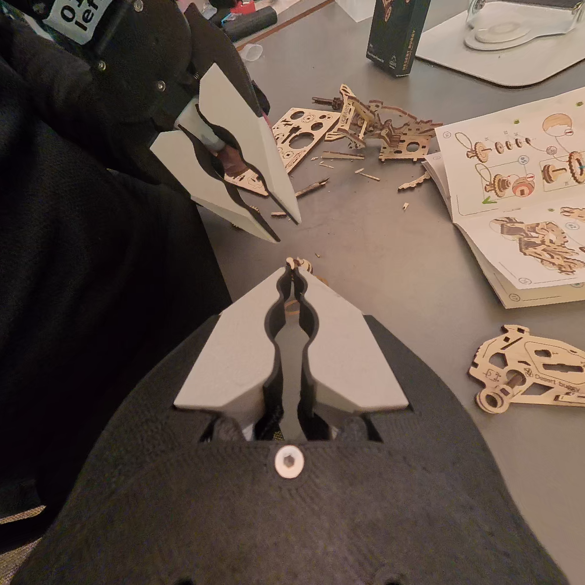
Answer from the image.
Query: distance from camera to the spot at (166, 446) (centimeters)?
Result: ~5.5 centimeters
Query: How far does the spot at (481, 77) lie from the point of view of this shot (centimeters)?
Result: ~30.4 centimeters
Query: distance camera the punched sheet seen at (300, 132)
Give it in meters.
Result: ~0.337 meters
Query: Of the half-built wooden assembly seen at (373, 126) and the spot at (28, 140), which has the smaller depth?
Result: The spot at (28, 140)
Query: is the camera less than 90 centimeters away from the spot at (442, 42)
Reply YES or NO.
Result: YES
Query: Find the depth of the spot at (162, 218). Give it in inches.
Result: ~13.1 inches
